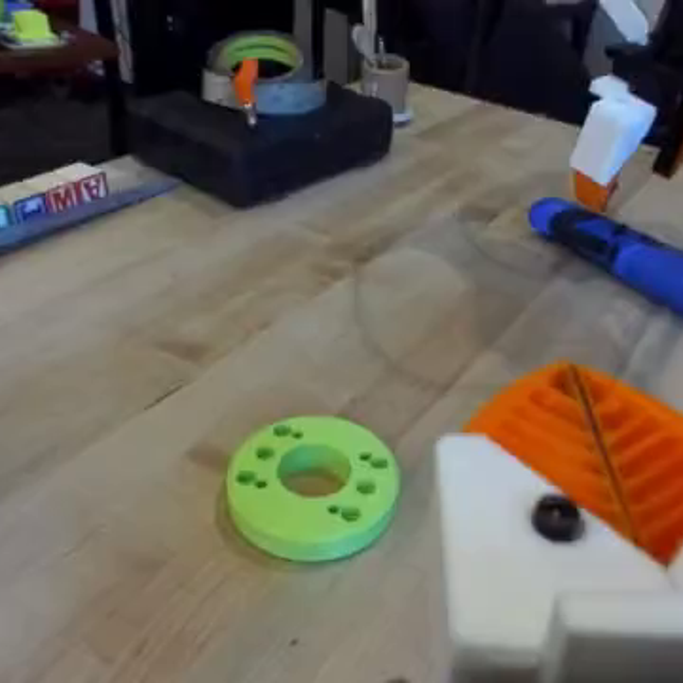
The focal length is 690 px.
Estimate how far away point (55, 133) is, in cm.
269.7
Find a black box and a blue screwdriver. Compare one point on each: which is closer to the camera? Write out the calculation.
Black box: at (243, 162), depth ≈ 61.4 cm
Blue screwdriver: at (682, 281), depth ≈ 54.8 cm
Compare the depths: 54.8 < 61.4
Closer to the camera: blue screwdriver
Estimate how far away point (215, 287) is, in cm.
53.0
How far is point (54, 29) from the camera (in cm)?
143.9
